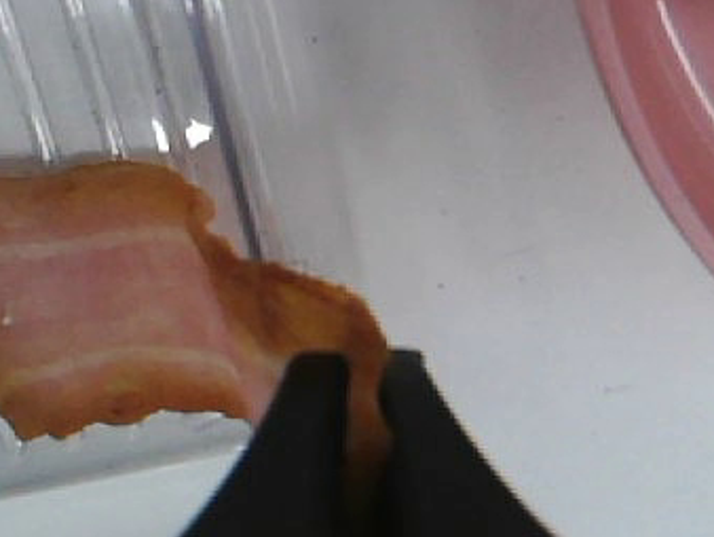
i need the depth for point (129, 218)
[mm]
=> Approximately 172 millimeters
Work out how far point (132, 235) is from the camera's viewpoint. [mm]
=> Approximately 173 millimeters
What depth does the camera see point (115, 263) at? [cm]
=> Approximately 17.4 centimeters
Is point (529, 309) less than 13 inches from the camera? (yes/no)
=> Yes
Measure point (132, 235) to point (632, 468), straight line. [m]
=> Approximately 0.104 meters
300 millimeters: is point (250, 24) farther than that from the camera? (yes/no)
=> No
